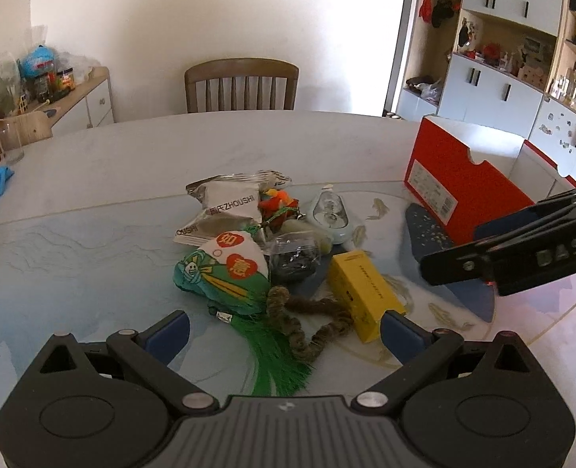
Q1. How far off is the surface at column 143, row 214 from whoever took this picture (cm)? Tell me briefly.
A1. It's roughly 31.1 cm from the lens.

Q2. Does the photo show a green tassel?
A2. Yes

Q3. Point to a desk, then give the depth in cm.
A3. column 90, row 263, 24.9 cm

